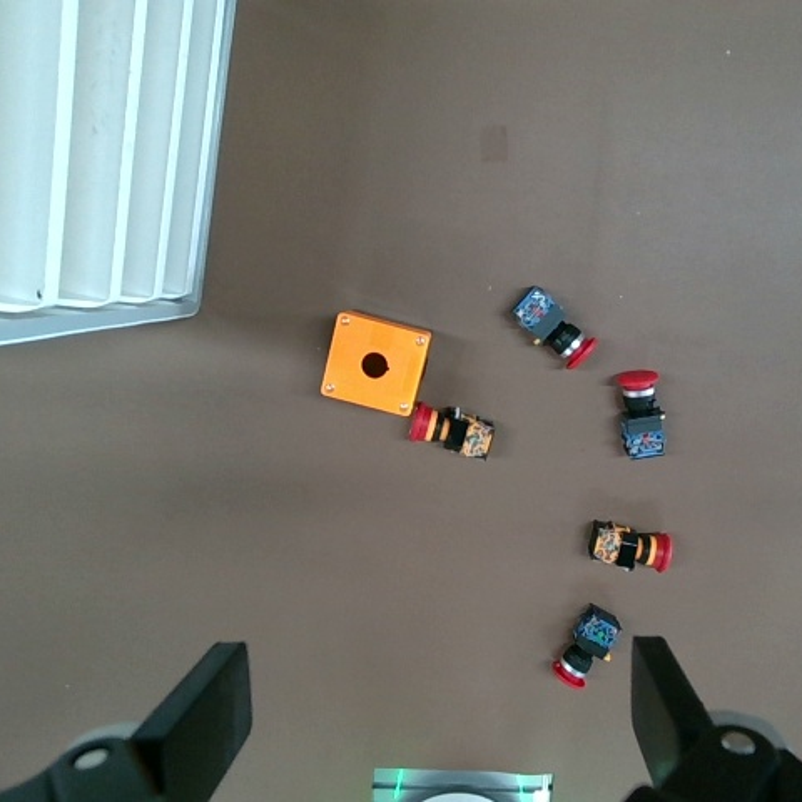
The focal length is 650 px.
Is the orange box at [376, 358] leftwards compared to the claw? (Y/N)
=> Y.
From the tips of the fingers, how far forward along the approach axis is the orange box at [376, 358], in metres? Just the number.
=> 0.391
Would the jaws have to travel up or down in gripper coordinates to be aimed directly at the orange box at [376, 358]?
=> up
